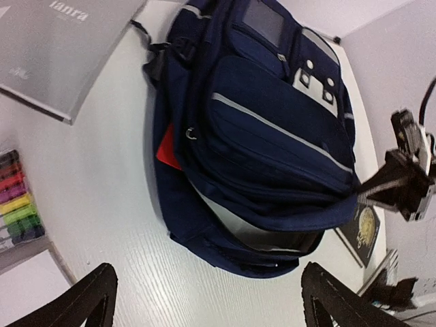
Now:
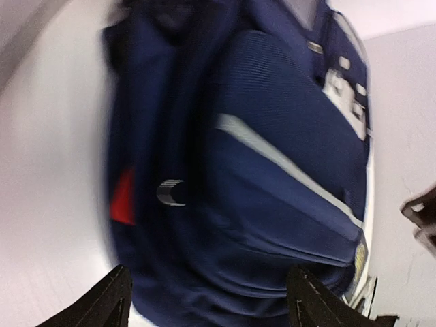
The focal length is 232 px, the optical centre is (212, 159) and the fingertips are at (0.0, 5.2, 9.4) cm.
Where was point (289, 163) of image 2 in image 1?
[263, 119]
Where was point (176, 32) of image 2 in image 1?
[189, 62]
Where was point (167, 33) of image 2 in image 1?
[185, 63]
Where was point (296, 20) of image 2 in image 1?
[265, 42]
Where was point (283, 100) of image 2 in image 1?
[253, 87]
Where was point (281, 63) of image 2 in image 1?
[251, 69]
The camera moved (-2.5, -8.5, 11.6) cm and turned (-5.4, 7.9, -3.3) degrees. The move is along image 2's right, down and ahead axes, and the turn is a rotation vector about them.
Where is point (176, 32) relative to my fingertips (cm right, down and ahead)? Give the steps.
In image 1: (189, 62)
Lens distortion: too large to triangulate
Depth by eye ≈ 14.2 cm
Right of the camera ≈ -2.5 cm
Down from the camera ≈ -8.7 cm
Offset = (right, down, depth) − fingertips = (-2.5, -8.7, 14.2) − (0.0, 5.2, 9.4) = (-2.5, -13.9, 4.8) cm
Would closing now pinch that exact spot? no
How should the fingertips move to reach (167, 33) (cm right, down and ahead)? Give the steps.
In image 1: (185, 63)
Lens distortion: too large to triangulate
Depth by eye ≈ 14.1 cm
Right of the camera ≈ -3.1 cm
Down from the camera ≈ -8.6 cm
Offset = (right, down, depth) − fingertips = (-3.1, -8.6, 14.1) − (0.0, 5.2, 9.4) = (-3.1, -13.8, 4.7) cm
Would closing now pinch that exact spot? no
